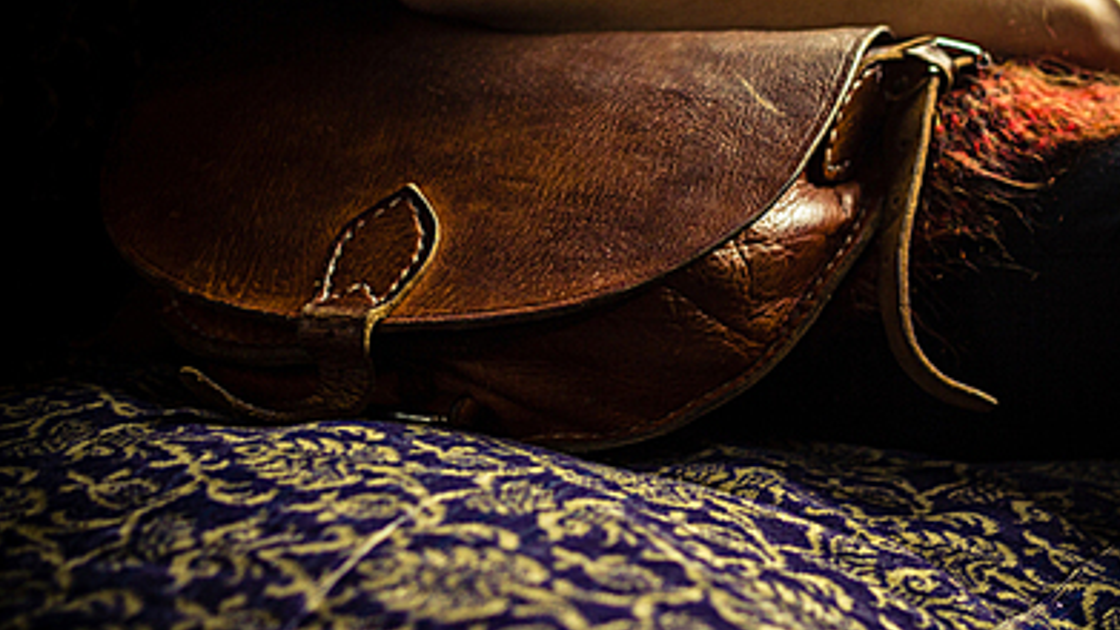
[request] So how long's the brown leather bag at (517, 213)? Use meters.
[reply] Estimated 0.245 m.
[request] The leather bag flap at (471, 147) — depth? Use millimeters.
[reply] Depth: 306 mm.
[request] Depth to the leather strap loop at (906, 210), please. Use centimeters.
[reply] The depth is 29.5 cm.
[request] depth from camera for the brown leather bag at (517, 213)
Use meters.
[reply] Close to 0.290 m.
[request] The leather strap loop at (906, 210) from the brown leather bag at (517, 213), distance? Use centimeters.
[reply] ~11.9 cm
